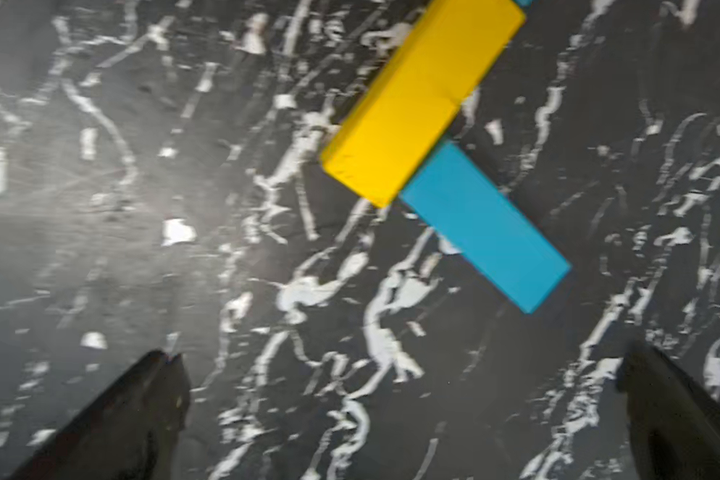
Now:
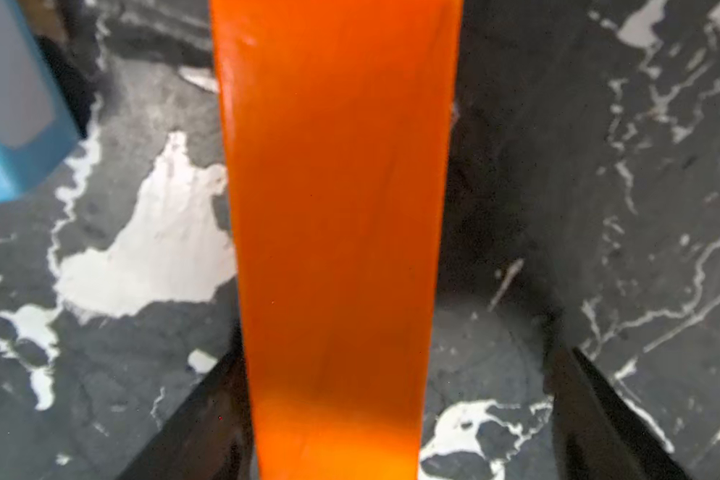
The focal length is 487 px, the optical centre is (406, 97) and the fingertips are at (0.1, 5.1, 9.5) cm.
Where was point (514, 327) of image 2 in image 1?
[8, 27]
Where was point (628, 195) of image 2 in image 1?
out of view
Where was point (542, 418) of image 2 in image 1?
[32, 113]
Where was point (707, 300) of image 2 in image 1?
[139, 35]
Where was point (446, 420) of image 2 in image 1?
out of view
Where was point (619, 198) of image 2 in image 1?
out of view
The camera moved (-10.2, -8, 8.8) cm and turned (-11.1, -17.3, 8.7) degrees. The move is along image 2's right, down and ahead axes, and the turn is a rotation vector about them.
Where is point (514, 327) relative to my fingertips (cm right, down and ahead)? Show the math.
Match in image 1: (8, 27)
Lens distortion: small
Corrected for the turn = (8, 27) rotated by (11.1, 17.3, -8.7) degrees = (190, -9)
Disparity in y = -9 − 327 = -336 px
Pixels from centre = -9 − 97 = -106 px
Depth = (focal length × move down − pixels from centre × move ahead) ÷ disparity = (487 × (-8) − (-106) × 8.8) ÷ (-336) = (-3896 − (-932.8)) ÷ (-336) = -2963.2 ÷ (-336) = 8.8 cm
Right of the camera ≈ 2.0 cm
Down from the camera ≈ 3.9 cm
Offset = (right, down, depth) − fingertips = (2.0, 3.9, 8.8) − (0.1, 5.1, 9.5) = (1.9, -1.2, -0.7) cm
Would the fingertips close on that exact spot? maybe
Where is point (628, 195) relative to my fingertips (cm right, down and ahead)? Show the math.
Match in image 1: out of view, so can't triangulate
Depth by eye ≈ 8.4 cm
Right of the camera = (x − centre x) × depth ÷ focal length = (628 − 406) × 8.4 ÷ 487 = 3.8 cm
Down from the camera = (y − centre y) × depth ÷ focal length = (195 − 97) × 8.4 ÷ 487 = 1.7 cm
Offset = (right, down, depth) − fingertips = (3.8, 1.7, 8.4) − (0.1, 5.1, 9.5) = (3.7, -3.4, -1.1) cm
Would the fingertips close on that exact spot? no
